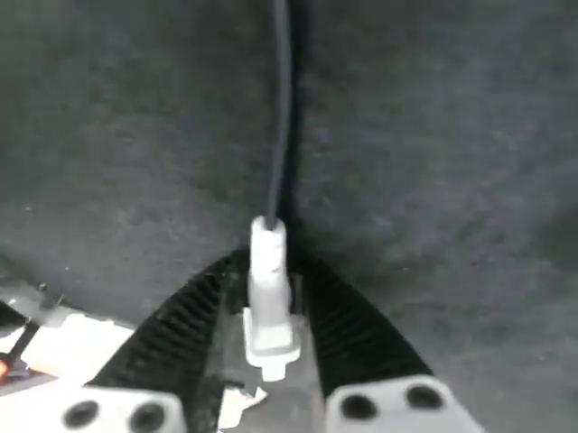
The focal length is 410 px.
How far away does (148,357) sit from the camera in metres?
0.09

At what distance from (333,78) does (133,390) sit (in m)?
0.07

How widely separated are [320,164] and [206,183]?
0.03 metres

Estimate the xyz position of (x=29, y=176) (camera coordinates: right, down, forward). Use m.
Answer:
(-0.075, -0.010, 0.121)

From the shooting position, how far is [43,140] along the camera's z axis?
0.11 metres

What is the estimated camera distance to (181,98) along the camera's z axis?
0.09 metres

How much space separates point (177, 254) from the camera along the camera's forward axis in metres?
0.13

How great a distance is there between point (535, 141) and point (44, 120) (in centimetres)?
10.9

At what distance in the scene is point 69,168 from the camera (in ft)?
0.38

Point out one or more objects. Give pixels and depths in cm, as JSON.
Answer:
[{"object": "white two-prong plug", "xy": [268, 302], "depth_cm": 11.4}]

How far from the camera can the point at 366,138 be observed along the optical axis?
0.08 meters

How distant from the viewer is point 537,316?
0.11 m

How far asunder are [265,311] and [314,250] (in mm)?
22

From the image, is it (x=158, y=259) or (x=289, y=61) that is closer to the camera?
(x=289, y=61)

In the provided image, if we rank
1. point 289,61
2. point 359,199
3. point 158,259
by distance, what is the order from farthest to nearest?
1. point 158,259
2. point 359,199
3. point 289,61

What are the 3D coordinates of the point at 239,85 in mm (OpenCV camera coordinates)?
(-9, -25, 81)

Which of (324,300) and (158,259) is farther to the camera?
(158,259)

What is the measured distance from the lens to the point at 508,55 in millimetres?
65
